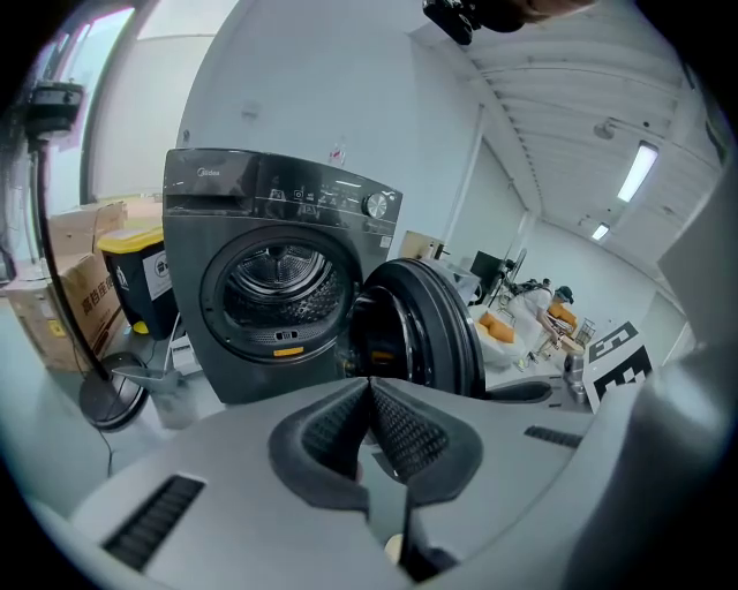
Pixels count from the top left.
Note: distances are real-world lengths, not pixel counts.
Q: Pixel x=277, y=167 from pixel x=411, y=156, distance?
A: 138.3 cm
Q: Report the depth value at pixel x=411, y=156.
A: 122.4 cm
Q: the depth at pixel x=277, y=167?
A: 29.9 cm
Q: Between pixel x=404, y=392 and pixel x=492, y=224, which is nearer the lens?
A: Pixel x=404, y=392
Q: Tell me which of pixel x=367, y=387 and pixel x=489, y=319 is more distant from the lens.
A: Pixel x=489, y=319
